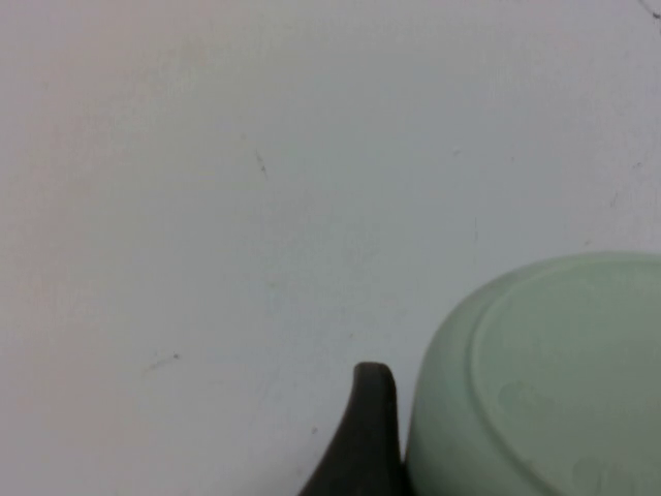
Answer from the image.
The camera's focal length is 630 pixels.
Input: Distance between the point at <510, 243> and the point at <383, 403> please
[metres]
Output: The segment joining the point at <510, 243> and the point at <383, 403> has a length of 0.167 meters.
Input: Assess if the point at <510, 243> is at a larger distance from the camera than the point at <383, 403>.
Output: yes
